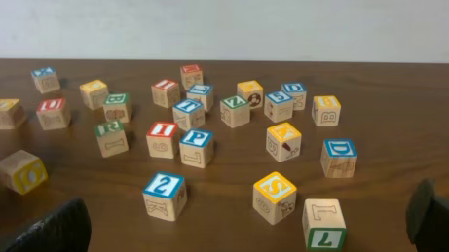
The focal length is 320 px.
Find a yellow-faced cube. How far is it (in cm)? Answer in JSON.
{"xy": [19, 168], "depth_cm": 30.9}
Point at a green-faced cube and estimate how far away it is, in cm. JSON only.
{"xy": [234, 105], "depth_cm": 41.4}
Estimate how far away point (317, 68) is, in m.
0.59
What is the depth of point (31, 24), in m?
0.59
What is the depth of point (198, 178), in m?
0.34
